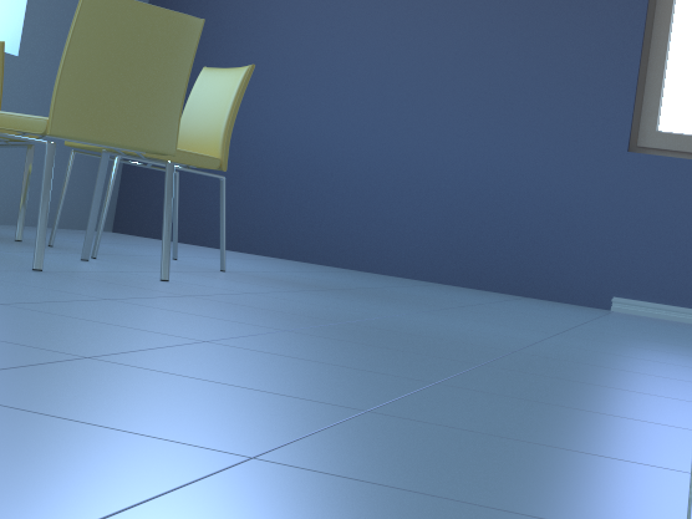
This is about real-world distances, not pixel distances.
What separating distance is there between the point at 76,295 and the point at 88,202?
322 cm

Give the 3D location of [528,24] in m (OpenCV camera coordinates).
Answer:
(0.84, -1.08, 4.99)

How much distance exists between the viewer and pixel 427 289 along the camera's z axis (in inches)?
176

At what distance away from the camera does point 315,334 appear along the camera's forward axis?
217 cm

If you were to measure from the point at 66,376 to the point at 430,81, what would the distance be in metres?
4.00

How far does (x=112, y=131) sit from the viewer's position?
9.24 ft

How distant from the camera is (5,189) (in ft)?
15.7

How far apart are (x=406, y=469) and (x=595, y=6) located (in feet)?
13.8

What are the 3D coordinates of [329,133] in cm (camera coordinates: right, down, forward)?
(-8, -60, 529)

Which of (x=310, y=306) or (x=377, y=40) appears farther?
(x=377, y=40)

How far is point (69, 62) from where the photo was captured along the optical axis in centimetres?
273

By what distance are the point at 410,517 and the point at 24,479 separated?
0.30m

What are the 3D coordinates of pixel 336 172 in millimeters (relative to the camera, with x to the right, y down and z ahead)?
(-44, -417, 5276)

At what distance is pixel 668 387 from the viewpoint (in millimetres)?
2091

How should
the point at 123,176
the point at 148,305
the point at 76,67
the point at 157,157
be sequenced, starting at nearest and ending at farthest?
the point at 148,305 < the point at 76,67 < the point at 157,157 < the point at 123,176

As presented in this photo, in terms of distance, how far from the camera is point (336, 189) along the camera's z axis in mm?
5274

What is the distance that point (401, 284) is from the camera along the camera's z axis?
4.56 meters

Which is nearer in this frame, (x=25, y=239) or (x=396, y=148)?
(x=25, y=239)

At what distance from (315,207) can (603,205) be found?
4.48 feet

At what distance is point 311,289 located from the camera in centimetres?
347

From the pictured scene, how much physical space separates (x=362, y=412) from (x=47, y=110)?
3.94 metres

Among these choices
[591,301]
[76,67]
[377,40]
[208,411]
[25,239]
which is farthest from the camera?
[377,40]
